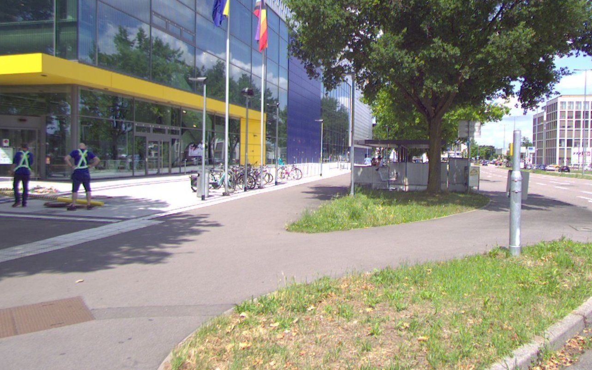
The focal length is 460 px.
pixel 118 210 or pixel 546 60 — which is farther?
pixel 546 60

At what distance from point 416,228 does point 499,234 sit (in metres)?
1.69

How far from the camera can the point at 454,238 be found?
8703mm

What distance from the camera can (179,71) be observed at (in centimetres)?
4794

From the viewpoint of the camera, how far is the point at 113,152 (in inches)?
1977

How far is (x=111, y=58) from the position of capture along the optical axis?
47361 mm

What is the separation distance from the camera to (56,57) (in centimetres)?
1893

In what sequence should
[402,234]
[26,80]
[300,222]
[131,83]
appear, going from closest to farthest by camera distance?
[402,234] < [300,222] < [26,80] < [131,83]

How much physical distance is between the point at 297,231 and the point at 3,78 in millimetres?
17122

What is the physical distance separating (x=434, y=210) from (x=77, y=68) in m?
16.3

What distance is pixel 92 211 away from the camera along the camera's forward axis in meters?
12.7

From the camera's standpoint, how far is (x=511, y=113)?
40.3 metres

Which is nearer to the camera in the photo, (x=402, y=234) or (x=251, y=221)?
(x=402, y=234)

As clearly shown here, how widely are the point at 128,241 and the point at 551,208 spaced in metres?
12.2

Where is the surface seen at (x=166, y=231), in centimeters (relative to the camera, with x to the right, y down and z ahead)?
(-269, 92, 980)

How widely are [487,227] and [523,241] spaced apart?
1.59 metres

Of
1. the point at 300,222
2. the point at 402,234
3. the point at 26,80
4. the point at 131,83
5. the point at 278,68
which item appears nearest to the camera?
the point at 402,234

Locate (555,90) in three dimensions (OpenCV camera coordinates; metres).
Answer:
(9.91, -3.47, 17.08)

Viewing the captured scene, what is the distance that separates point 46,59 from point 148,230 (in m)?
12.4

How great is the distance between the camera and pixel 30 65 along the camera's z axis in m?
18.4

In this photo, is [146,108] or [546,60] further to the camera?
[146,108]

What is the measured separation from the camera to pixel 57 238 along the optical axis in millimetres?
9040

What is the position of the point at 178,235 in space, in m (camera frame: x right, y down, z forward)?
(-2.33, 0.96, 9.32)
